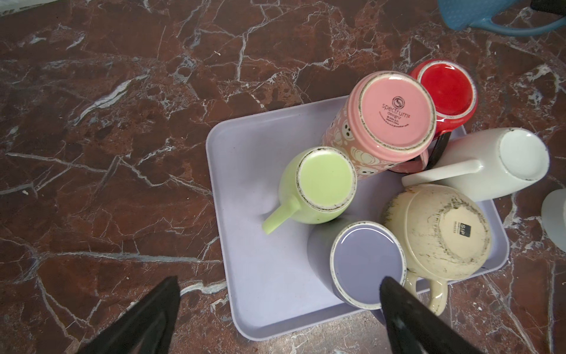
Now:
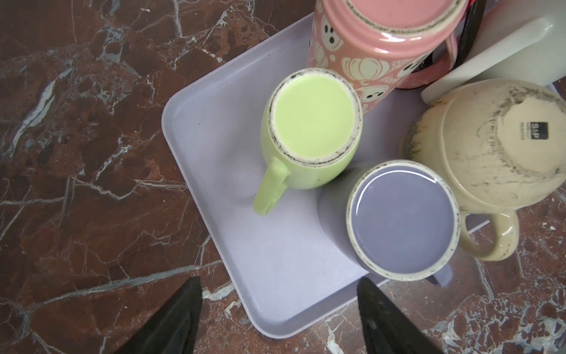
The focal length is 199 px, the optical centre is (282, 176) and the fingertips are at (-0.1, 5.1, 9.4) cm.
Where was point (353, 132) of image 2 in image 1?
[348, 196]
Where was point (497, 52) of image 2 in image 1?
[451, 170]
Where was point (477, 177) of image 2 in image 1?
[423, 249]
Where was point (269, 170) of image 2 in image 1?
[287, 203]
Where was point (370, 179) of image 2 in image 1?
[353, 229]
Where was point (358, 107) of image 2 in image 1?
[354, 180]
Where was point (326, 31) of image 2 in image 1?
[345, 127]
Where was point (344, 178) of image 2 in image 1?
[334, 223]
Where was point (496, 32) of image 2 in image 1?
[454, 156]
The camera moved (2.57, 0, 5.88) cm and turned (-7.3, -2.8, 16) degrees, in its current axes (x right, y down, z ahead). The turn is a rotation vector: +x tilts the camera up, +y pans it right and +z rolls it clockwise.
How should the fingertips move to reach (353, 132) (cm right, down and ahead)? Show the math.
Match in image 1: (348, 196)
Lens distortion: small, but non-square pixels can throw off triangulation
Depth by eye ~ 11.9 cm
Right of the camera ~ 4.3 cm
Down from the camera ~ -2.4 cm
Offset = (right, down, depth) - fingertips = (4.3, -2.4, 11.9) - (-0.1, 5.1, 9.4) = (4.4, -7.5, 2.5) cm
Between the fingers? no
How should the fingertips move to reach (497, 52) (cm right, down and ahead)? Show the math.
Match in image 1: (451, 170)
Lens distortion: small, but non-square pixels can throw off triangulation
Depth by eye ~ 15.1 cm
Right of the camera ~ 16.4 cm
Down from the camera ~ -8.8 cm
Offset = (right, down, depth) - fingertips = (16.4, -8.8, 15.1) - (-0.1, 5.1, 9.4) = (16.5, -13.9, 5.7) cm
Between the fingers? no
